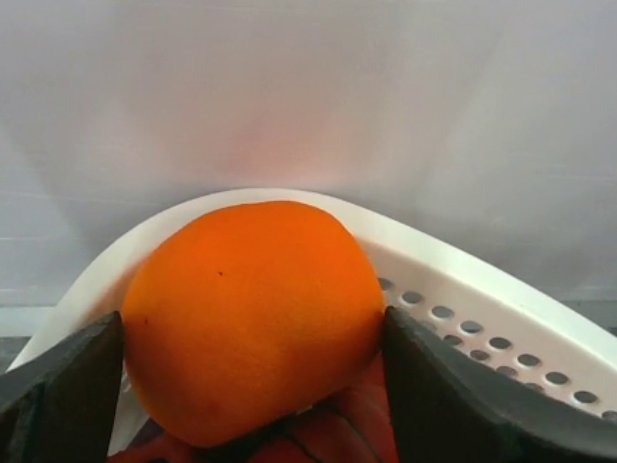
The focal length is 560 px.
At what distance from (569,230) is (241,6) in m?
0.176

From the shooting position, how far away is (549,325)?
18.4cm

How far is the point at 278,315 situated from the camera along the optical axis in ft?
0.445

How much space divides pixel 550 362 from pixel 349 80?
4.74 inches

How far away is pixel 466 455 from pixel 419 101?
0.311 ft

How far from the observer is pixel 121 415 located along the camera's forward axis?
0.167 m

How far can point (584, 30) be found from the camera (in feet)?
0.459

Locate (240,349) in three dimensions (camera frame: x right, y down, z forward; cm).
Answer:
(-1.7, 2.9, 13.4)

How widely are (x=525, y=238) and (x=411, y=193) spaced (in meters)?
0.072

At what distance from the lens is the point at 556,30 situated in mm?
138

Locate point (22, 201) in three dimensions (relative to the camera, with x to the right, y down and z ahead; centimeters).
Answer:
(-9.0, -1.0, 16.9)

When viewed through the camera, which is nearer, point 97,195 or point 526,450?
point 526,450

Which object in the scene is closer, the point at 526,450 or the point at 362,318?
the point at 526,450

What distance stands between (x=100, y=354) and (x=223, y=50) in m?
0.074

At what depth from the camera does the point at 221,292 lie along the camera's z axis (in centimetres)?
13.6

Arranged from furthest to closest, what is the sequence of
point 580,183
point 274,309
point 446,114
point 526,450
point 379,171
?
1. point 580,183
2. point 379,171
3. point 446,114
4. point 274,309
5. point 526,450

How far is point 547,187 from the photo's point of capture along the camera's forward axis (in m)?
0.204

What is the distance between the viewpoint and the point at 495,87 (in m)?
0.153

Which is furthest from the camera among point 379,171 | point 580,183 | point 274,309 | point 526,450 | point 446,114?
point 580,183

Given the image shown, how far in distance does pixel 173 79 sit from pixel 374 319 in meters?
0.079

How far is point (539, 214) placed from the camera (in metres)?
0.223

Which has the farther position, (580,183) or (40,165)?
(580,183)

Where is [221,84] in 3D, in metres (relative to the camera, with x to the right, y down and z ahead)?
(-0.022, -0.036, 0.138)
